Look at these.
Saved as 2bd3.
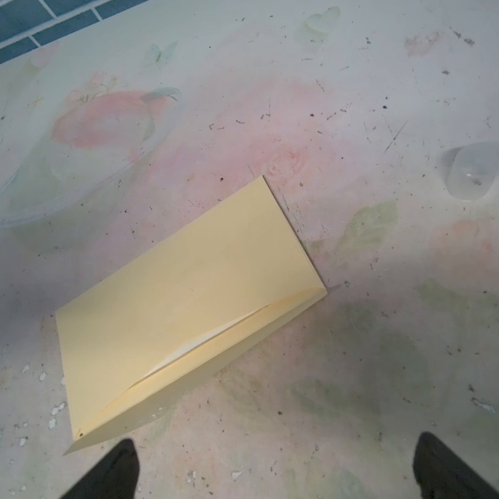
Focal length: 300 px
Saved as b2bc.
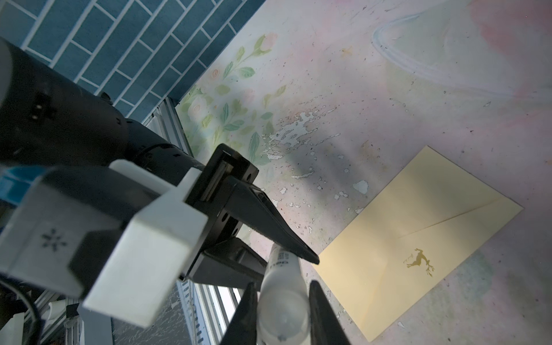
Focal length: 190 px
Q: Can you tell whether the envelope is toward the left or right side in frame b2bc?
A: Right
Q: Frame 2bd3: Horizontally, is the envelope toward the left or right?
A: Left
